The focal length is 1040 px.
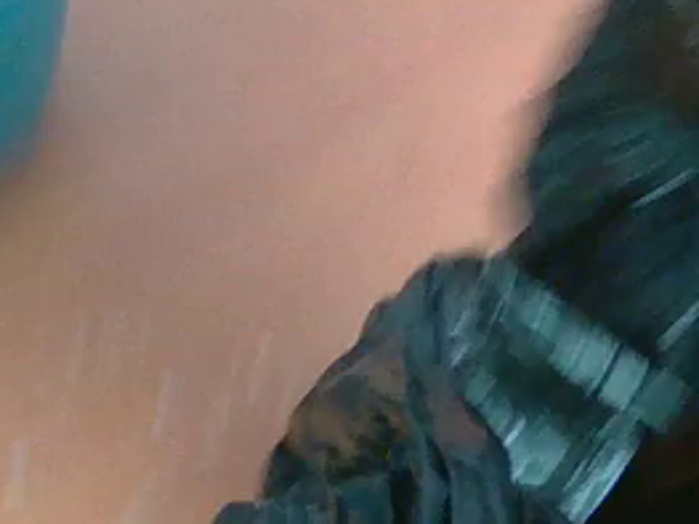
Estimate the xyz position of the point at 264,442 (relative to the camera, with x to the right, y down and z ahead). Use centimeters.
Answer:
(-3.6, 7.4, 43.4)

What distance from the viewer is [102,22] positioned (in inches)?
19.51

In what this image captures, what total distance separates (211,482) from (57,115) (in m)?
0.181

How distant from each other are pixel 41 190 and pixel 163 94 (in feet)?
0.250

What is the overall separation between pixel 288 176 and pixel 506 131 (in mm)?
117

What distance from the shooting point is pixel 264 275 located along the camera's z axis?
1.524ft

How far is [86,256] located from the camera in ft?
1.467

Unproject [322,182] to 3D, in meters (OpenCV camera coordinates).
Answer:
(-0.013, -0.038, 0.490)

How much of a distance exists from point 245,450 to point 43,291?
10.9 centimetres

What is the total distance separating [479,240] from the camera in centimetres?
49.8

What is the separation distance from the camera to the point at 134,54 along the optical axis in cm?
49.3

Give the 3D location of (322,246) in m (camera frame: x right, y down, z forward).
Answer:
(-0.013, -0.008, 0.477)

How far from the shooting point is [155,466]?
16.54 inches

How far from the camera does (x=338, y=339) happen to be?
1.513 feet

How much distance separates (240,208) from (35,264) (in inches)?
3.73

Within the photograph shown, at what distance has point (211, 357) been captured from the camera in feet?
1.456

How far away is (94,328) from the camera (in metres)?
0.436
